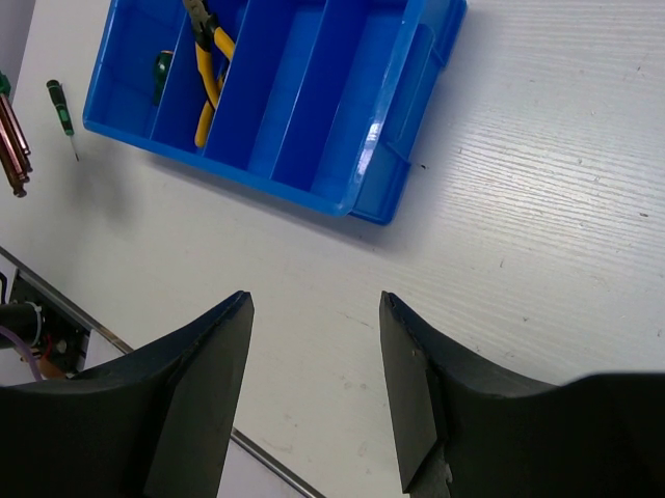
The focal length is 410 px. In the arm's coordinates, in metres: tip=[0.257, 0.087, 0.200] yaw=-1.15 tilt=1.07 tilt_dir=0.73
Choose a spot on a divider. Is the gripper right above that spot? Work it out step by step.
Divider: at (268, 18)
Where the gripper would land: (446, 299)
Gap right in the image ≈ -0.145 m
Gap up in the image ≈ 0.257 m
Image right, in the arm's axes = (cos(yaw), sin(yaw)) = (cos(-1.15), sin(-1.15)) = (0.408, -0.913)
Image up, in the arm's axes = (-sin(yaw), cos(yaw)) = (0.913, 0.408)
Move = gap right × image right + gap up × image up = -0.145 × (0.408, -0.913) + 0.257 × (0.913, 0.408) = (0.175, 0.237) m
Goal = tip + move = (0.257, 0.087) + (0.175, 0.237) = (0.432, 0.324) m
Distance to move = √(0.175² + 0.237²) = 0.295 m
Lined up (within 0.02 m)? 0.295 ≥ 0.02, so no
